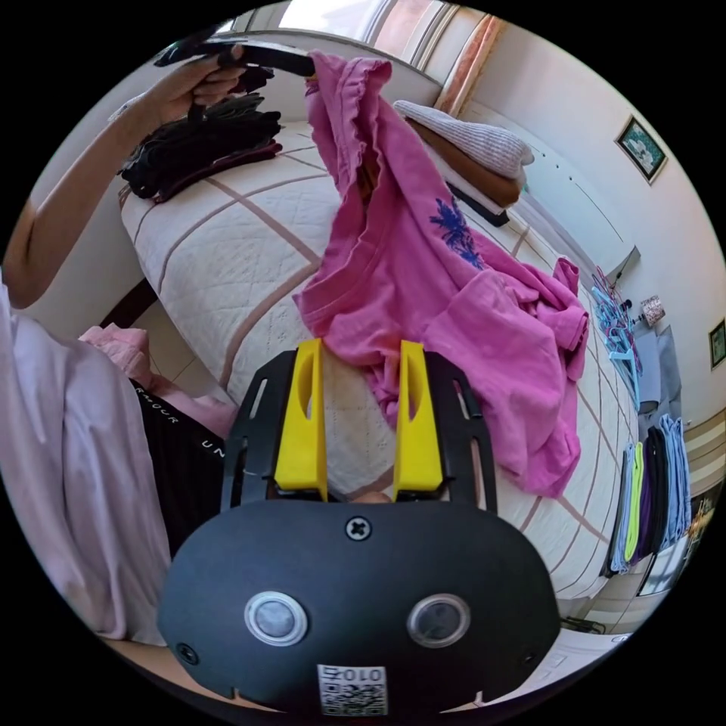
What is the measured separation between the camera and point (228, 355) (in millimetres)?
180

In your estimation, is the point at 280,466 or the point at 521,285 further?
the point at 521,285

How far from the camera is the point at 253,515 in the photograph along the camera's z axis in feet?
0.15

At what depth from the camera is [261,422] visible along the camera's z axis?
7.7 cm

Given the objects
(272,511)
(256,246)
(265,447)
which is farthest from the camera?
(256,246)

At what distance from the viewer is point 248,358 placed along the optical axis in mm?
173

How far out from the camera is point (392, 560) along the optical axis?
0.129 ft

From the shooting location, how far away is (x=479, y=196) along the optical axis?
328 millimetres

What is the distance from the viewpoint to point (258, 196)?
21.2cm

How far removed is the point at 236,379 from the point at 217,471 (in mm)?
91

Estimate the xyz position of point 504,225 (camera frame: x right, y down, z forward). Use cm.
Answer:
(36.4, -36.9, 38.7)

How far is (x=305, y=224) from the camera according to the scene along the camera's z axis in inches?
8.15

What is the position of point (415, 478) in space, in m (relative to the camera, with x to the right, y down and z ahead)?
(0.018, 0.035, 0.063)

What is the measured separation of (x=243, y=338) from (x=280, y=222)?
147 mm

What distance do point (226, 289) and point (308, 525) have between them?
0.693 feet

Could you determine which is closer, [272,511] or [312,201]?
[272,511]

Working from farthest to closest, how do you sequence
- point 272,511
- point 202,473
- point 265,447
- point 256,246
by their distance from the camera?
point 256,246 → point 202,473 → point 265,447 → point 272,511

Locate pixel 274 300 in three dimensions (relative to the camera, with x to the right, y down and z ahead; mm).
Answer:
(-76, -63, 174)

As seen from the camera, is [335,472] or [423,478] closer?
[423,478]

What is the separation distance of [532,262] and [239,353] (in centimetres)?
59.6

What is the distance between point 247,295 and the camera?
0.17 meters

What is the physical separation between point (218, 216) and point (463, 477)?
343 millimetres

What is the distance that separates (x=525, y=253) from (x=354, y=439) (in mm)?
553
